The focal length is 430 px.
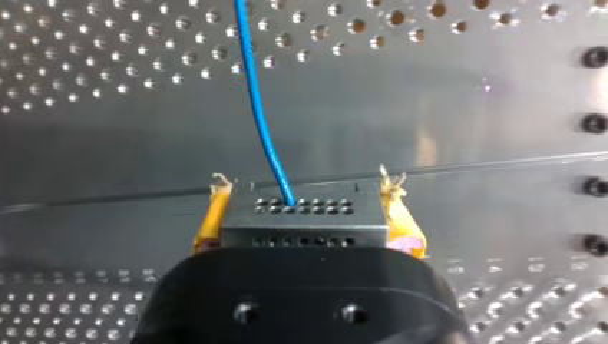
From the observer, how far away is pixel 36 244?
32.3 centimetres

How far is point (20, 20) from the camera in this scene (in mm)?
291

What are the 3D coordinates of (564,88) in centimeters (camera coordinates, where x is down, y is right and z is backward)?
(-4.6, 12.4, -20.8)

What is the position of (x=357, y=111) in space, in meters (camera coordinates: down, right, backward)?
(-0.040, 0.029, -0.238)

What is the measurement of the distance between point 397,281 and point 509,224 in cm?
16.9

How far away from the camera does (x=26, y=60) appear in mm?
298

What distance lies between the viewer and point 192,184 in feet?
0.91

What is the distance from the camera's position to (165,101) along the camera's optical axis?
0.27 metres

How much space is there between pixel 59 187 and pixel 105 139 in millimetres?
54

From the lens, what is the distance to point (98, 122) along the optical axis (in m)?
0.29

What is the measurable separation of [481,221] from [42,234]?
0.987 feet

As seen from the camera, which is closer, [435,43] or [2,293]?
[435,43]

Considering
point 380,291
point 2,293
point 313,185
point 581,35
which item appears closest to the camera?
point 380,291

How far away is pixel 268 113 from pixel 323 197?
14.4 centimetres

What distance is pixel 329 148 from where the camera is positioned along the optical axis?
246mm

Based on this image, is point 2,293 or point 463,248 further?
point 2,293

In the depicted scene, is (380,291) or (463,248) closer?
(380,291)

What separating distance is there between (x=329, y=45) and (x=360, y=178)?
0.07m

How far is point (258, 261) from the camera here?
86 millimetres

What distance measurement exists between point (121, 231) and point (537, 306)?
26.0 centimetres

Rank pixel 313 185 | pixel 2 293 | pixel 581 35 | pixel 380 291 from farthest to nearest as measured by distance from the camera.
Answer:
pixel 2 293, pixel 313 185, pixel 581 35, pixel 380 291

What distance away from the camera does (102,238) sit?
30.4 cm

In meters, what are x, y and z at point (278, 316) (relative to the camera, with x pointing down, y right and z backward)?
(0.022, -0.005, -0.073)
